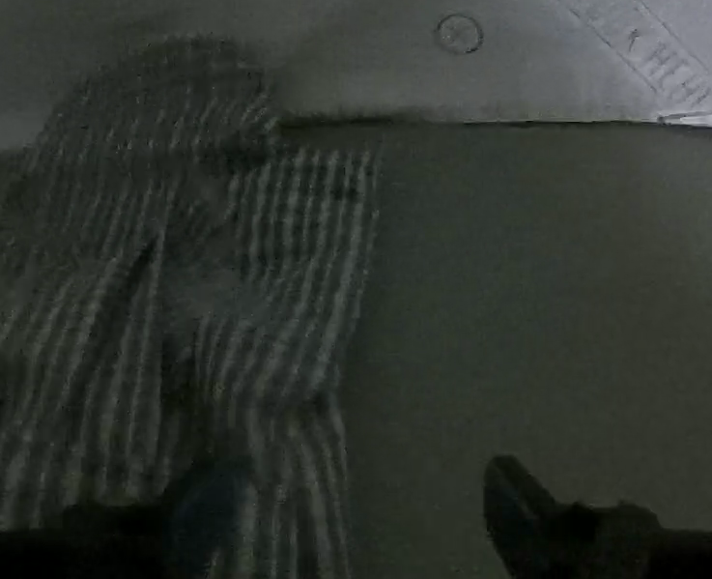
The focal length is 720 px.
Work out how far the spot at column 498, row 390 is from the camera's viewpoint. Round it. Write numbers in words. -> Twenty-eight centimetres.
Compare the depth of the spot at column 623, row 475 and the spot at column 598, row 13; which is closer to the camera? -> The spot at column 623, row 475.
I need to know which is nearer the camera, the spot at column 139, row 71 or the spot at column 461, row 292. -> The spot at column 461, row 292.
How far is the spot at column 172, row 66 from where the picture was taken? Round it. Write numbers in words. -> Forty-one centimetres.
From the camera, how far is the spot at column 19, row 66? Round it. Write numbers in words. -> Forty-four centimetres.
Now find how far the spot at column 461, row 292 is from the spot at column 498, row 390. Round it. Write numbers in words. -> Six centimetres.
